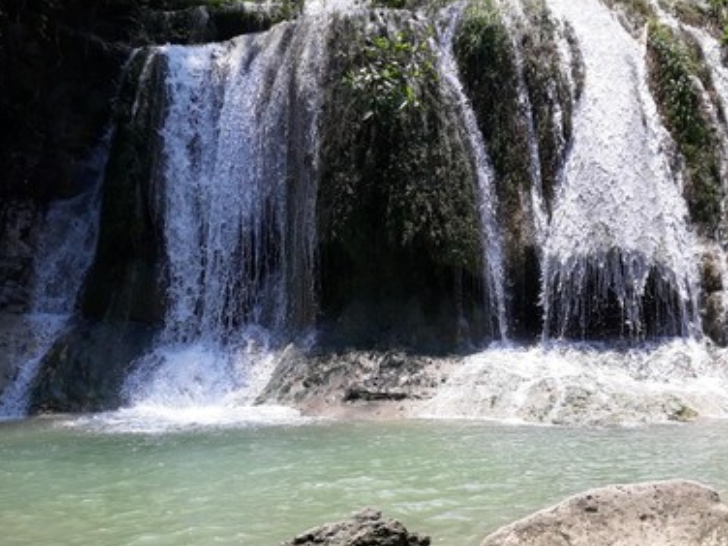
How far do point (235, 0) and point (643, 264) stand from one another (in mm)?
13233

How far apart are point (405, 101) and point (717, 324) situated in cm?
757

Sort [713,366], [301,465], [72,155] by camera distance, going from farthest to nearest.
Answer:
1. [72,155]
2. [713,366]
3. [301,465]

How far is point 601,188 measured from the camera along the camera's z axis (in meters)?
14.2

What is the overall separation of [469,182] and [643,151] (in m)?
3.05

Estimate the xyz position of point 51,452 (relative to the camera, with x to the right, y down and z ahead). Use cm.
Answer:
(-345, 199, 956)

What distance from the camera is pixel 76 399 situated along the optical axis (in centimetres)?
1342

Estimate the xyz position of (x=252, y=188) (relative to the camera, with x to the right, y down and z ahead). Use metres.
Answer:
(-2.00, -1.52, 15.66)

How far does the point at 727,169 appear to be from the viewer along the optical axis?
1417 centimetres

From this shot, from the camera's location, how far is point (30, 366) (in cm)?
1421

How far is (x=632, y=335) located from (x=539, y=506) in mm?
7561

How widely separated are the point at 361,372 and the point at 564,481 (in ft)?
20.7

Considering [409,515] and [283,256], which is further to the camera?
[283,256]

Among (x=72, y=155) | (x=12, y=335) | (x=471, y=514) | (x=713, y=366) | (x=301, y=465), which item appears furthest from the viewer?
(x=72, y=155)

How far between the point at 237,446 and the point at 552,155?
320 inches

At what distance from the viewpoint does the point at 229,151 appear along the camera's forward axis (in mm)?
16057

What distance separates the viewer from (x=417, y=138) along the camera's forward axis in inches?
580

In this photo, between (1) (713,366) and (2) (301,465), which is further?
(1) (713,366)

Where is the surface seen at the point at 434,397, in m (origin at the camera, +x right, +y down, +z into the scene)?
(1.01, 1.79, 12.04)

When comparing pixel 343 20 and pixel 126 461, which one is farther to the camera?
pixel 343 20

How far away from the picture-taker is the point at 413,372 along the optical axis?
41.9ft

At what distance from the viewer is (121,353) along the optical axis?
564 inches

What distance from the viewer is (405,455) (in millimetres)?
8379
